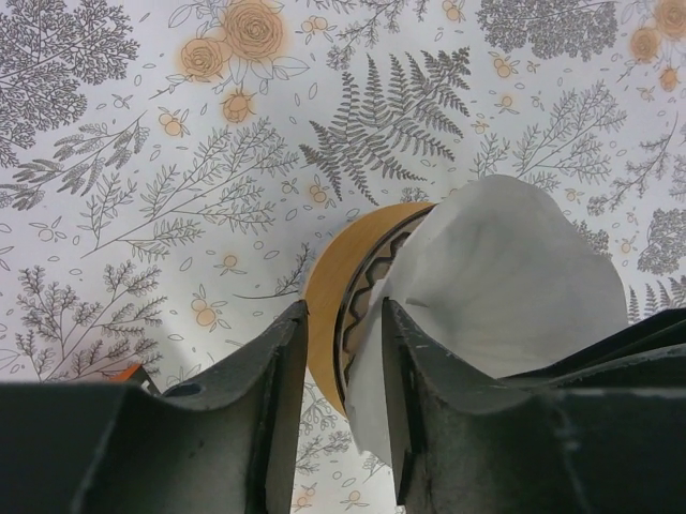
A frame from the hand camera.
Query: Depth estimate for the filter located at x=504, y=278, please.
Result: 6.9 in.
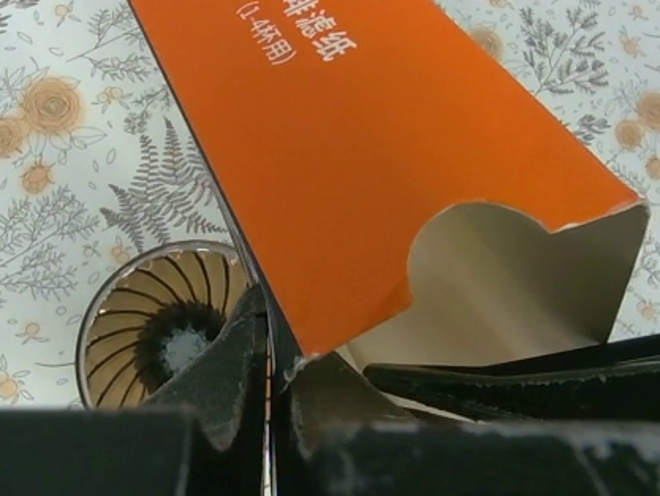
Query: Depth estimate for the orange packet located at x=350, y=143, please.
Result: 4.3 in.
